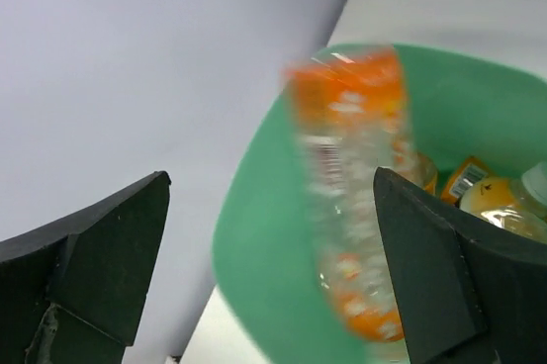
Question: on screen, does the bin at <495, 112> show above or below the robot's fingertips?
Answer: In the photo, the bin at <495, 112> is above the robot's fingertips.

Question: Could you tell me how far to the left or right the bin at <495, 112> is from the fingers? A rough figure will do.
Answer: Looks like 148 mm to the right.

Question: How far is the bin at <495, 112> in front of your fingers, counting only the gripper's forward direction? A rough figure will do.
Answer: I'd say 96 mm.

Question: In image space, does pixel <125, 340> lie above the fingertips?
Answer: No.

